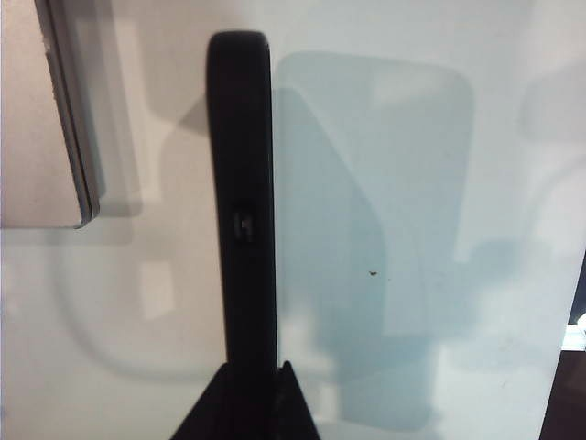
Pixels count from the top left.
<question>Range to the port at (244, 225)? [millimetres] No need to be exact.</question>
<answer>75 millimeters</answer>
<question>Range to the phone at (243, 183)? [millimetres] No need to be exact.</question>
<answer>72 millimeters</answer>
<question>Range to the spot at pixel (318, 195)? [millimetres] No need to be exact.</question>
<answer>168 millimeters</answer>
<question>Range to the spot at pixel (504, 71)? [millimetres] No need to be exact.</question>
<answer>148 millimeters</answer>
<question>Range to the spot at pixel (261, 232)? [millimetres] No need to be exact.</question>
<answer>75 millimeters</answer>
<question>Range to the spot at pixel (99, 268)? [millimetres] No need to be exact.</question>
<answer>184 millimeters</answer>
